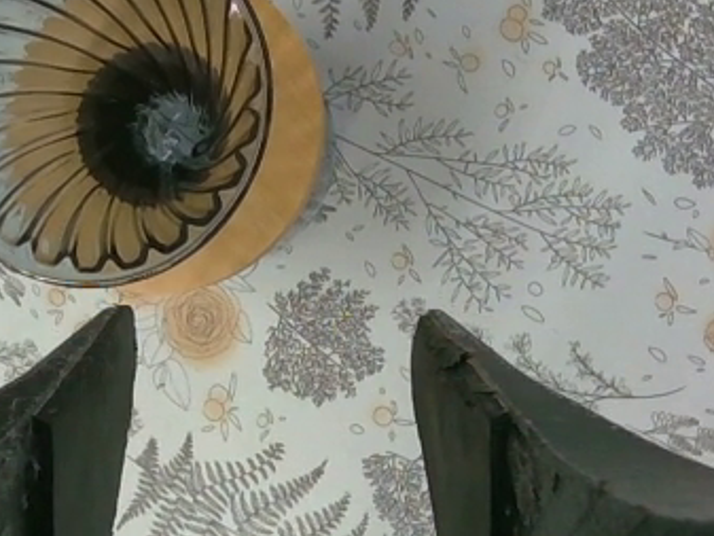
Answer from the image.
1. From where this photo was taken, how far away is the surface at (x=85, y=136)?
Approximately 11 in
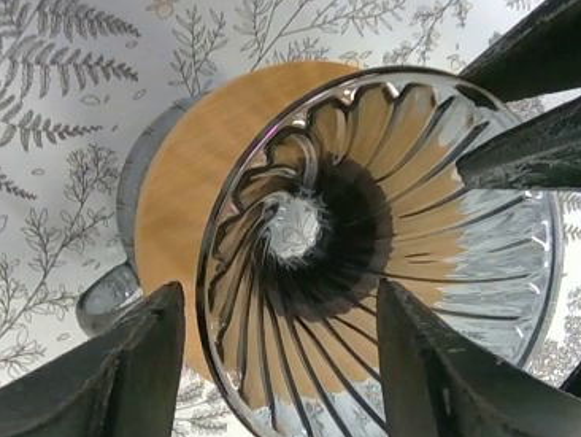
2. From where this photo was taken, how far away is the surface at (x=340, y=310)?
Approximately 9 in
